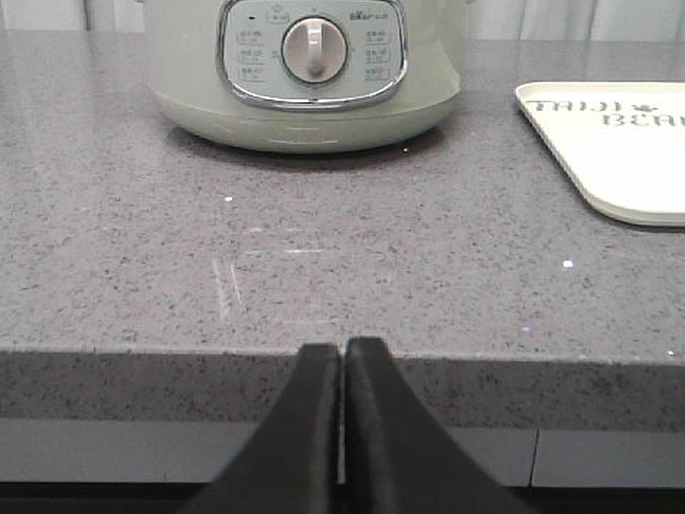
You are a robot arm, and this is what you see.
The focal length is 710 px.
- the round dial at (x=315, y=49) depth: 422 mm
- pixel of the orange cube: not visible
